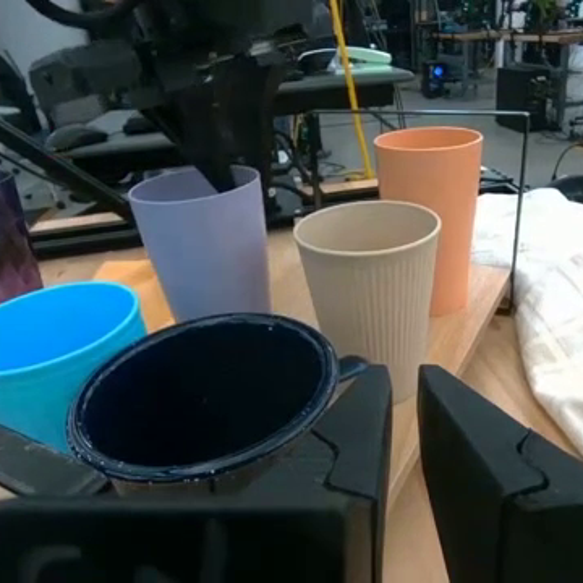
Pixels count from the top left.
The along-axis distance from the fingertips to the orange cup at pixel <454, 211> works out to 0.262 m.
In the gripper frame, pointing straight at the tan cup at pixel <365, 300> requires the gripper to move down.
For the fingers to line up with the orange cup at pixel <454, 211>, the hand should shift 0.053 m to the right.
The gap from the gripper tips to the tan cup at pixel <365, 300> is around 0.166 m.
